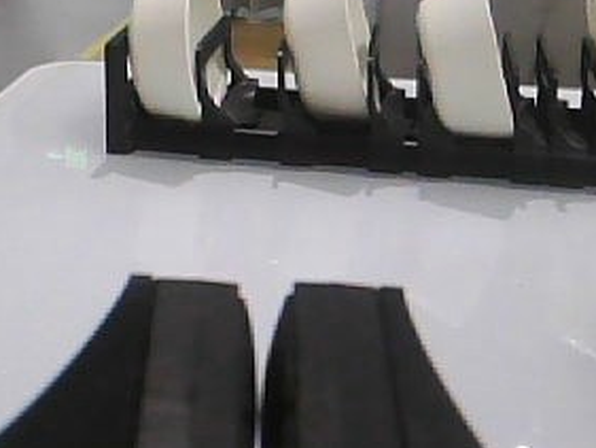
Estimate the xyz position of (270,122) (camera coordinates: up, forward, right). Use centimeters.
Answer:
(7.4, 75.6, -2.0)

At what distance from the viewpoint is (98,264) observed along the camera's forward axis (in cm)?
58.6

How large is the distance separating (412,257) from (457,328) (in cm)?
7.8

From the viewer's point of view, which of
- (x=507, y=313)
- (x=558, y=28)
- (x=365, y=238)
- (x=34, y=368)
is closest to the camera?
(x=34, y=368)

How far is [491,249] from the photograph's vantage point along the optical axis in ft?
2.034

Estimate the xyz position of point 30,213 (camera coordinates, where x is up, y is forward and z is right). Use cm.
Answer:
(0.7, 64.4, -16.6)

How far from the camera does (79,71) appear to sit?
918 millimetres

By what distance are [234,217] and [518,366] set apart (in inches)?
8.41

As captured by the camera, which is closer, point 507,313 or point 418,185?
point 507,313

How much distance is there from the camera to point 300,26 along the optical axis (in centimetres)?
70.7

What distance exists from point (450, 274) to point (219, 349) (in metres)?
0.495

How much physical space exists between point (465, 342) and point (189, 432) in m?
0.445

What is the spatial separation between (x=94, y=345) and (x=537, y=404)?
405 millimetres

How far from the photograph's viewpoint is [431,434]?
0.301 ft

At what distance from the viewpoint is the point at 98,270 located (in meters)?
0.578

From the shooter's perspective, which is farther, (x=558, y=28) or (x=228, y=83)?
(x=558, y=28)

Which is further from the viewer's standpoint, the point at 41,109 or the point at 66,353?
the point at 41,109

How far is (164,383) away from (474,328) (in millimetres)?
454

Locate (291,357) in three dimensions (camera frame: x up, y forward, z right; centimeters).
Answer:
(-1.3, 10.2, -0.1)

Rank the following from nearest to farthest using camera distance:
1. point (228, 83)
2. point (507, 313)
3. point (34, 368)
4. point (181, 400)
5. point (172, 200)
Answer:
point (181, 400), point (34, 368), point (507, 313), point (172, 200), point (228, 83)

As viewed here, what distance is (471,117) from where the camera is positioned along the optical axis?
2.290ft

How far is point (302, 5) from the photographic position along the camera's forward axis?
2.341 feet

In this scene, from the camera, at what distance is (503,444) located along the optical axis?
1.476 feet
